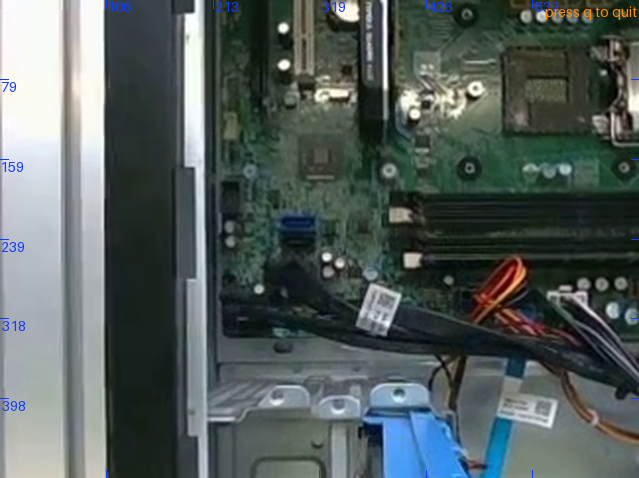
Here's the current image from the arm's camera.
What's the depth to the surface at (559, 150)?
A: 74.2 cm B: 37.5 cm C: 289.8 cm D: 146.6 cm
B
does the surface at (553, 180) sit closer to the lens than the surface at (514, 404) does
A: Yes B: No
B
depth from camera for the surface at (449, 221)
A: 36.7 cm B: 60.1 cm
A
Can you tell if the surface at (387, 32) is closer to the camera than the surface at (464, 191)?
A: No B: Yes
B
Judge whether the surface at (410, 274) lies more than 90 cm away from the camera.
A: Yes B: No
B
